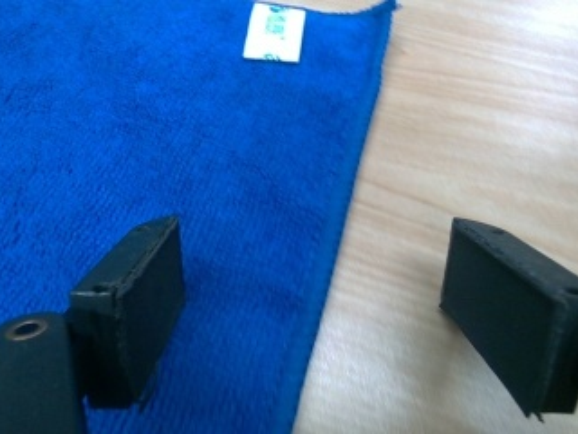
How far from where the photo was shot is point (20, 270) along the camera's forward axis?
10.4 cm

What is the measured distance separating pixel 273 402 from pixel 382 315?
0.035m

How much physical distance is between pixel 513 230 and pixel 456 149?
32 millimetres

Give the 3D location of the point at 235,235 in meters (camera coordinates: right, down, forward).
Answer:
(-0.015, 0.005, 0.111)

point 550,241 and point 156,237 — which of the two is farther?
point 550,241

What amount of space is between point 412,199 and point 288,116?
0.161ft

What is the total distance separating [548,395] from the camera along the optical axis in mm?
65

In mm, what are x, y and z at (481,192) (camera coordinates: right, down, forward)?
(60, -8, 123)

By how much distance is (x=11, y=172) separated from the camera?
0.119 m

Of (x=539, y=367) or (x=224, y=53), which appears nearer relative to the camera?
(x=539, y=367)

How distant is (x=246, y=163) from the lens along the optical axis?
12.3cm

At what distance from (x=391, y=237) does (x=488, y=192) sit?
36mm

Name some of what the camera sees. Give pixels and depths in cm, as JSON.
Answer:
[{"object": "cloth", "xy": [33, 136], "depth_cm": 12.6}, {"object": "label", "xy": [275, 33], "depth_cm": 15.2}]

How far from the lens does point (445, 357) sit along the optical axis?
3.91 inches

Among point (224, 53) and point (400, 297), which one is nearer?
point (400, 297)

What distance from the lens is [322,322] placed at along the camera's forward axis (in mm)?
102

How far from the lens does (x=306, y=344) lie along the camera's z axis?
0.325ft

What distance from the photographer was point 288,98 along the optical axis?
5.38 inches
